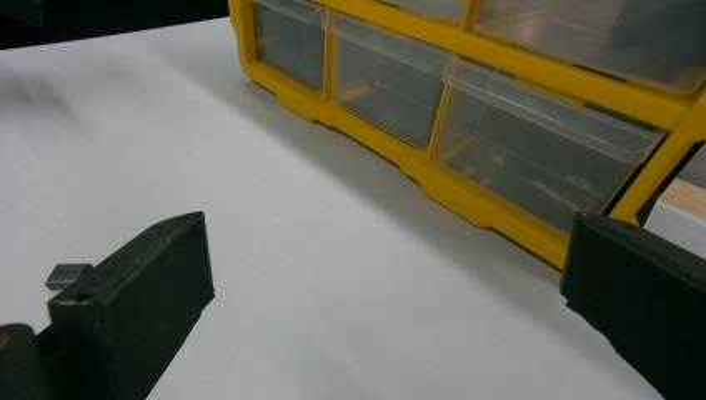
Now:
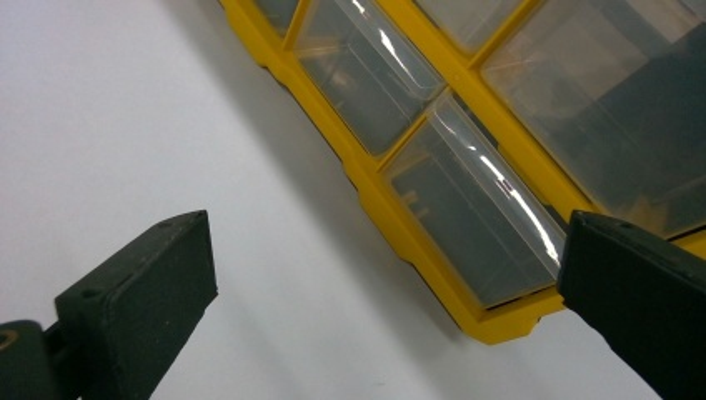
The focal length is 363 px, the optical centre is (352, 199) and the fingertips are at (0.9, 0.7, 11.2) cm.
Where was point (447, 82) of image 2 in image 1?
[450, 50]
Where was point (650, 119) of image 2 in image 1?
out of view
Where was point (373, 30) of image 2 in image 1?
[384, 46]
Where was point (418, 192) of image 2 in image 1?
[476, 167]
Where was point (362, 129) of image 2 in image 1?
[405, 132]
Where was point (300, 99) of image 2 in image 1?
[349, 131]
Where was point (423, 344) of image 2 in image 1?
[525, 294]
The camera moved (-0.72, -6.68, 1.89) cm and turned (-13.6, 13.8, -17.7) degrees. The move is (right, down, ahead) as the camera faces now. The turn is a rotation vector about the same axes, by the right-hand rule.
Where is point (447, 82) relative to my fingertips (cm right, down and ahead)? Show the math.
Same point in image 1: (450, 50)
Lens distortion: small
Without the rotation = (450, 50) rotated by (13.6, -13.8, 17.7) degrees = (424, -23)
Disparity in y = -23 - 82 = -105 px
Pixels from centre = -23 - 199 = -222 px
Depth = (focal length · move down - pixels from centre · move ahead) / disparity = (363 · (-6.68) - (-222) · 1.89) / (-105) = (-2424.84 - (-419.58)) / (-105) = -2005.26 / (-105) = 19.1 cm
Right of the camera = (x - centre x) · depth / focal length = (447 - 352) · 19.1 / 363 = 5.0 cm
Down from the camera = (y - centre y) · depth / focal length = (82 - 199) · 19.1 / 363 = -6.2 cm
From the fingertips = (right, down, depth) - fingertips = (5.0, -6.2, 19.1) - (0.9, 0.7, 11.2) = (4.1, -6.9, 7.9) cm
Between the fingers? no
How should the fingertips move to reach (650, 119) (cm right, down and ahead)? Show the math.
Same point in image 1: out of view, so can't triangulate
Estimated depth ≈ 14.7 cm
Right of the camera = (x - centre x) · depth / focal length = (650 - 352) · 14.7 / 363 = 12.1 cm
Down from the camera = (y - centre y) · depth / focal length = (119 - 199) · 14.7 / 363 = -3.2 cm
From the fingertips = (right, down, depth) - fingertips = (12.1, -3.2, 14.7) - (0.9, 0.7, 11.2) = (11.2, -3.9, 3.5) cm
Between the fingers? no
